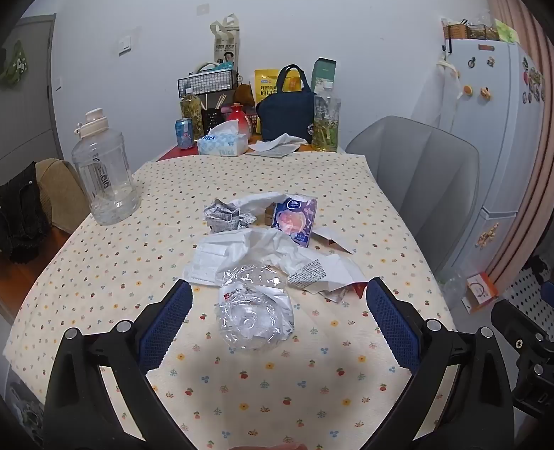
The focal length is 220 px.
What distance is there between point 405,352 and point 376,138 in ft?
2.374

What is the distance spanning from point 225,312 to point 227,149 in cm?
50.4

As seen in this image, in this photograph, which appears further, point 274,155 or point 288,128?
point 288,128

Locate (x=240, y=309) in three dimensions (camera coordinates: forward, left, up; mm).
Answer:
(200, 35, -83)

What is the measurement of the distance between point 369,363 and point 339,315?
0.065m

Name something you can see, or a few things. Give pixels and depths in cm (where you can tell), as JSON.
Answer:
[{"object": "white face mask", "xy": [207, 262], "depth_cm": 23.1}, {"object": "flowered tablecloth", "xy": [278, 389], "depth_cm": 15.2}, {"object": "crushed clear plastic bottle", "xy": [254, 311]}, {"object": "purple tissue pack", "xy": [295, 219], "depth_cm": 29.5}, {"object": "navy bag", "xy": [286, 112], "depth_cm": 66.7}, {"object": "big clear water jug", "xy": [105, 173]}]

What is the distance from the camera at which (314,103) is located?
601 millimetres

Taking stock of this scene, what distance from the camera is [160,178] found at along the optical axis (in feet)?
1.694

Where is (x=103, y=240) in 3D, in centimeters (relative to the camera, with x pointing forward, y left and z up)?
(31.0, 32.1, -3.0)

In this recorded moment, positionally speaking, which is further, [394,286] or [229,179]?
[229,179]

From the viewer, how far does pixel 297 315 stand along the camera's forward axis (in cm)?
21.8

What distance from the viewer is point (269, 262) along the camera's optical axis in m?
0.257

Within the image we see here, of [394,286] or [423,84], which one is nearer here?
[394,286]

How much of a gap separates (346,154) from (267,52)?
0.668 meters

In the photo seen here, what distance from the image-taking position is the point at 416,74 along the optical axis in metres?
0.783

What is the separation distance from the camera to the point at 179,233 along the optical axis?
0.328 metres

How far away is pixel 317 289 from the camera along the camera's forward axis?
0.227 metres

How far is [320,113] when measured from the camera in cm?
59.9
